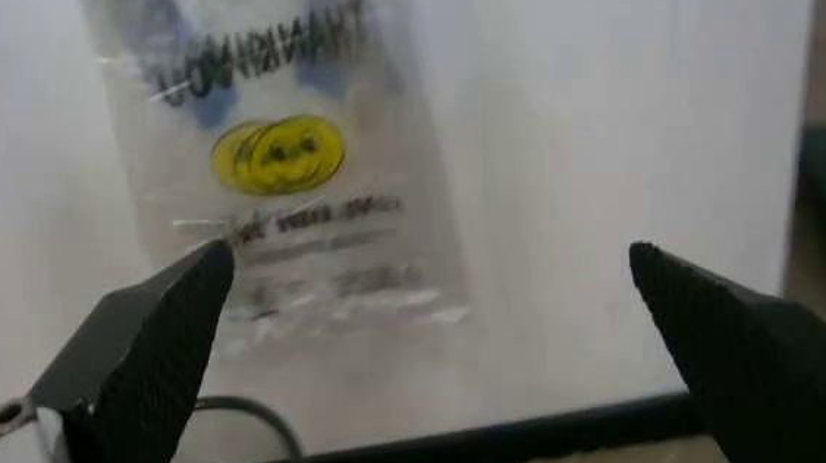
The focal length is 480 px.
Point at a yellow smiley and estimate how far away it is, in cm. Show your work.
Pixel: (288, 156)
Edge pixels: (213, 164), (343, 149)
Span in the image = √((343 - 213)² + (164 - 149)²) = 131 px
Real span ≈ 14.4 cm
Depth = focal length × real span / span in the image = 480 × 14.4 / 131 = 52.8 cm
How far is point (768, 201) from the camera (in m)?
0.496
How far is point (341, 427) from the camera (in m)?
0.626
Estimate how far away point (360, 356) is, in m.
0.589
